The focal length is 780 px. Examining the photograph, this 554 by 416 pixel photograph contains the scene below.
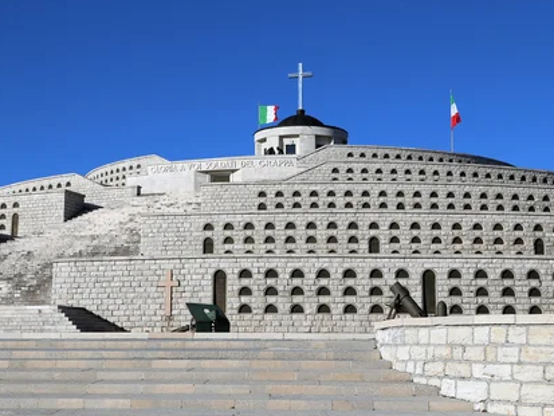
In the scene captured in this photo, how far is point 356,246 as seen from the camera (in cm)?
3291

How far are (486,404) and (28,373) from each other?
7515 mm

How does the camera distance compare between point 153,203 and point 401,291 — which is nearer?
point 401,291

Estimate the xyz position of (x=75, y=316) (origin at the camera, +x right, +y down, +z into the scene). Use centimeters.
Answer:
(-680, 365, 2587)

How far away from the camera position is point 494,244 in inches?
1306

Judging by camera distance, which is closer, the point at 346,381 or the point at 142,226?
the point at 346,381

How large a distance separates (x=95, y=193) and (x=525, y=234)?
25473 millimetres

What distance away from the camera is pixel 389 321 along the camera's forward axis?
45.1 ft

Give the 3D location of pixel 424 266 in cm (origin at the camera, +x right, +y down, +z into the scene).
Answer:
(545, 216, 2903)

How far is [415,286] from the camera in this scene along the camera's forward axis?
94.6 feet

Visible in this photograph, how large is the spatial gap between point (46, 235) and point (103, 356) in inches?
992

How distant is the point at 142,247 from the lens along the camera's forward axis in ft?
107

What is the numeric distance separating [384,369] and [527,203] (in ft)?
91.9

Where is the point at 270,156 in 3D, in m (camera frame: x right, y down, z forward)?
(-0.42, -3.19, 48.03)

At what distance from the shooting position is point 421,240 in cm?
3310

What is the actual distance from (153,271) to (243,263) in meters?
3.35

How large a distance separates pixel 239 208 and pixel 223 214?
5.99 m

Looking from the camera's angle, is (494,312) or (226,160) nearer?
(494,312)

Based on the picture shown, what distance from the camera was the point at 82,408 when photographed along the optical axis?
11.4 meters

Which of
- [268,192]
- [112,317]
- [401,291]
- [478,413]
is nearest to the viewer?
[478,413]

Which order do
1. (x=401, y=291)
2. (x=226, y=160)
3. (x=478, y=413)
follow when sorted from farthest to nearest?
(x=226, y=160) > (x=401, y=291) > (x=478, y=413)

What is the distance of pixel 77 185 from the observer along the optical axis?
1932 inches

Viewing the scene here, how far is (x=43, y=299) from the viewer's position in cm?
2901
